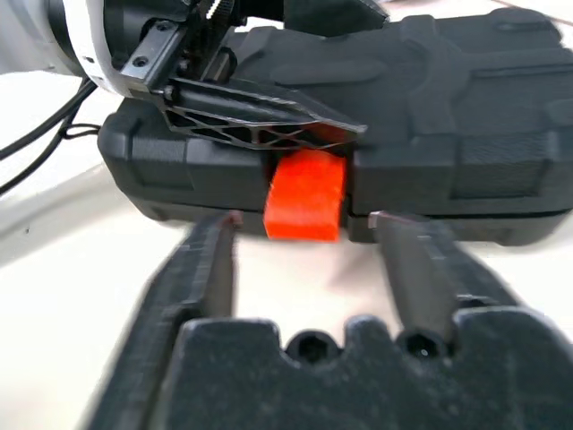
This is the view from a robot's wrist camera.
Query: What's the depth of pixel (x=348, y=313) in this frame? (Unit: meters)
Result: 0.163 m.
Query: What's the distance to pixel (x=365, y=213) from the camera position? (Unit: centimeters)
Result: 15.5 cm, roughly.
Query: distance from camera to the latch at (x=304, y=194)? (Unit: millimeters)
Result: The depth is 143 mm.
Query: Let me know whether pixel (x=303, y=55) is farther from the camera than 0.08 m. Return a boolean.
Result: True
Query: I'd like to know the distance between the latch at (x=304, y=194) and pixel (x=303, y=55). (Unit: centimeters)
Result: About 7.9 cm apart.
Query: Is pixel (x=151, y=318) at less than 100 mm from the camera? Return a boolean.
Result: True
